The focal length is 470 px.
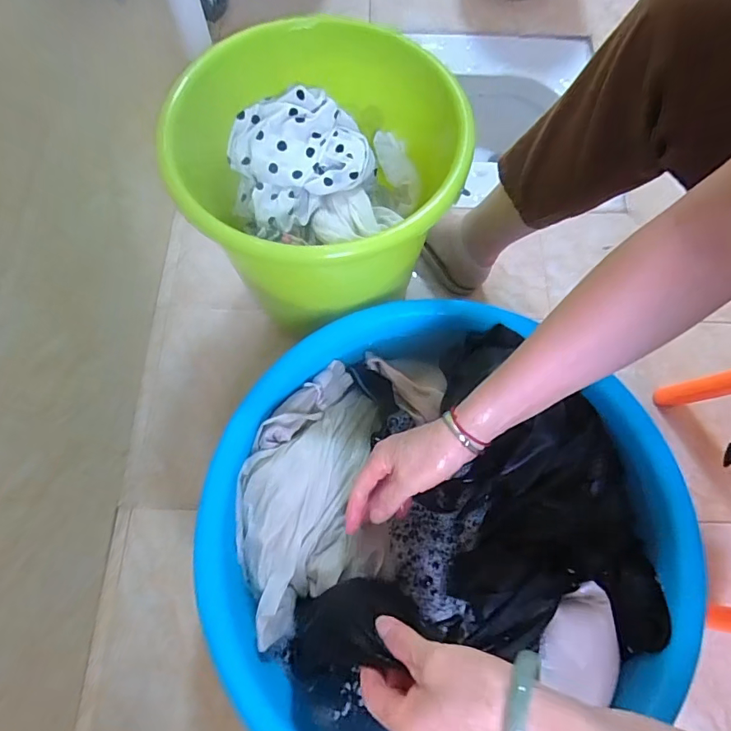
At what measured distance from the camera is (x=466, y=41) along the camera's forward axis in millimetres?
952

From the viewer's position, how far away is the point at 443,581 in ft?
1.589

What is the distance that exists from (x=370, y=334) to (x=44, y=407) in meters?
0.354

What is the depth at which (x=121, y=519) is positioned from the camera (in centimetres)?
63.7

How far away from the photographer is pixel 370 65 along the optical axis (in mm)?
561

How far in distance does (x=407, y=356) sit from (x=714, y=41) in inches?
15.27

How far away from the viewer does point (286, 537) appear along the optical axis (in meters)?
0.470

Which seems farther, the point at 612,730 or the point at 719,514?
the point at 719,514

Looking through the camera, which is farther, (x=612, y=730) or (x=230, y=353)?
(x=230, y=353)

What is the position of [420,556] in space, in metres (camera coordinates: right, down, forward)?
(0.057, 0.198, 0.491)

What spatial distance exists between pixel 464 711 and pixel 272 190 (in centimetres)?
53.9

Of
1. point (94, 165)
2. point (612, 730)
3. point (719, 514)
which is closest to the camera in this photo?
point (612, 730)

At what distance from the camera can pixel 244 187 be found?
62.5cm

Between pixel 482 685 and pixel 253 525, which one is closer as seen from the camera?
pixel 482 685

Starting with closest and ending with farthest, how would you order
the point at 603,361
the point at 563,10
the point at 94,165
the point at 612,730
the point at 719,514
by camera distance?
the point at 612,730 → the point at 603,361 → the point at 94,165 → the point at 719,514 → the point at 563,10

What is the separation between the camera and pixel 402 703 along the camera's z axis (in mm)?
309

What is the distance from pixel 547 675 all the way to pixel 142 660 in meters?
0.477

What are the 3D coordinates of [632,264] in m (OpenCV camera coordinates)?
(0.181, -0.068, 0.322)

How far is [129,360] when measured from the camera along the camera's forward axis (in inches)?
26.90

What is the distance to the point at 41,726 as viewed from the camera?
48.2cm

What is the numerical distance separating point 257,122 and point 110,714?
2.432 ft

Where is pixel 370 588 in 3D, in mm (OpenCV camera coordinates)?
(5, 201, 428)

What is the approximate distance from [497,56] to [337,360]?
30.39 inches
